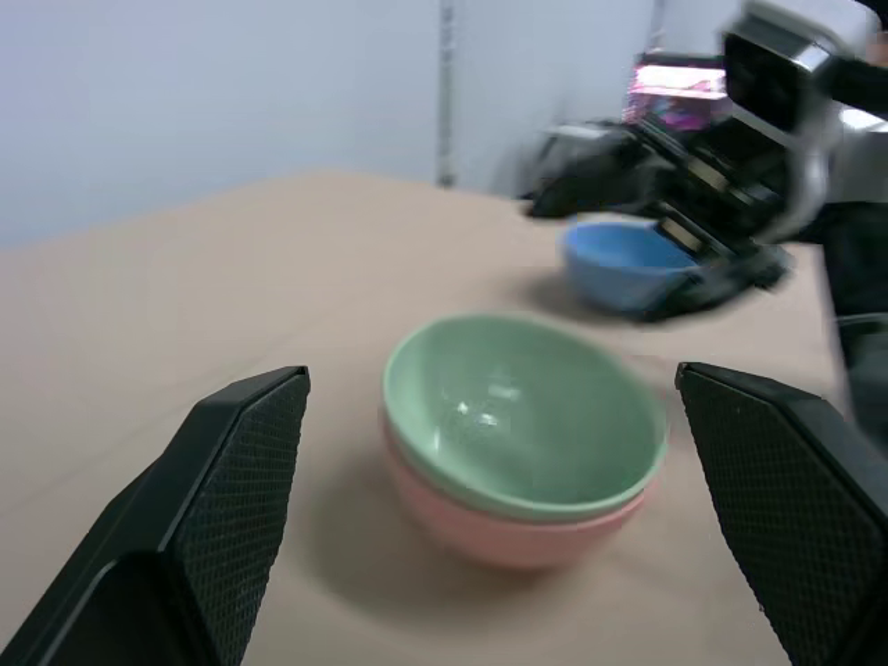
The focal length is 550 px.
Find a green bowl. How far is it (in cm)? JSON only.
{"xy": [522, 419], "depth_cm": 29.7}
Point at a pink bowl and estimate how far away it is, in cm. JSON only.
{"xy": [489, 540], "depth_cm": 21.1}
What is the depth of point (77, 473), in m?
0.29
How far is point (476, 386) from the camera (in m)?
0.30
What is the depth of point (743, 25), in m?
0.21
